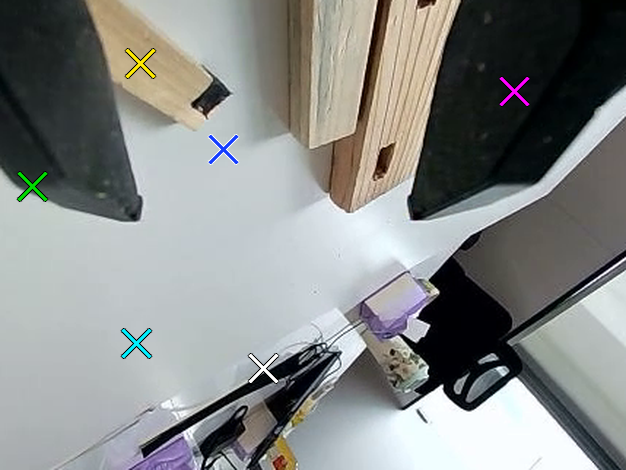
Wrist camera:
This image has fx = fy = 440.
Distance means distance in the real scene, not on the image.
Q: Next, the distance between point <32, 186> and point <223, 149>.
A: about 0.169 m
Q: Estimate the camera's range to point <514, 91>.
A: about 0.069 m
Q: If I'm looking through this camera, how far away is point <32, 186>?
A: about 0.068 m
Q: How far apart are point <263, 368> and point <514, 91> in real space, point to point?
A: about 0.680 m
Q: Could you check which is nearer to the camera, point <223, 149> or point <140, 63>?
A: point <140, 63>
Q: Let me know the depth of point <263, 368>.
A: about 0.699 m
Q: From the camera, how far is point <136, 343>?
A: about 0.347 m
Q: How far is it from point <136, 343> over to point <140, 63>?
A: about 0.255 m
